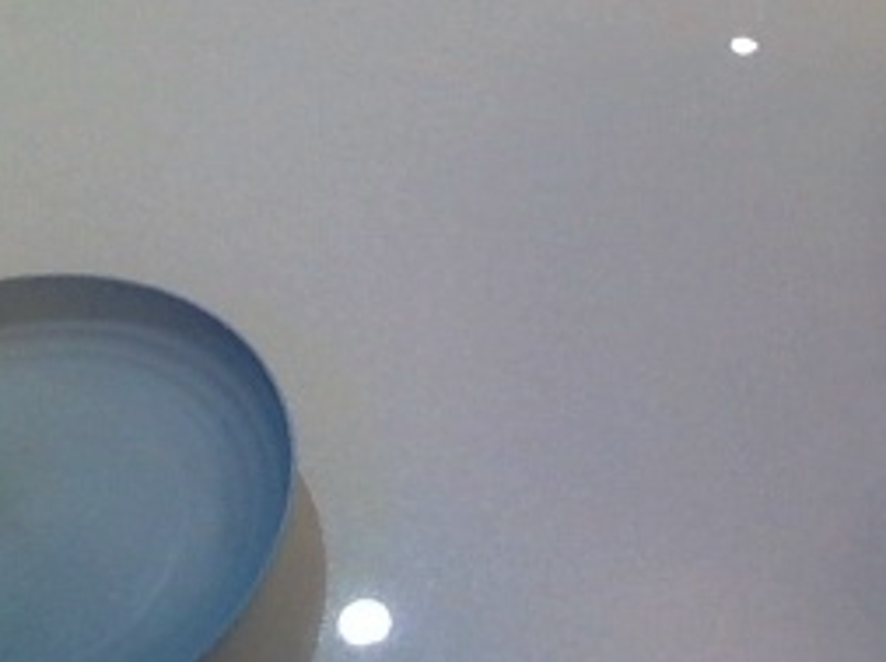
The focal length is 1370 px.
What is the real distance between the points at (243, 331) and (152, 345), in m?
0.041
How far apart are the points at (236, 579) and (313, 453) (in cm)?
7.0
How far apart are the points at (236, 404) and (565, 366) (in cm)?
12.5
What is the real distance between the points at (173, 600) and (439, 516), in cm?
9.5
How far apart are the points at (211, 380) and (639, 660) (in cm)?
19.4
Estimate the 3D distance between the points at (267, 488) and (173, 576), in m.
0.042
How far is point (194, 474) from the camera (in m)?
0.491
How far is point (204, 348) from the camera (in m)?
0.520
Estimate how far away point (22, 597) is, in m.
0.459
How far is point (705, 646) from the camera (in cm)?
46.1
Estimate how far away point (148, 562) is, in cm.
46.4
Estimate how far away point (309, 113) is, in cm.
62.8
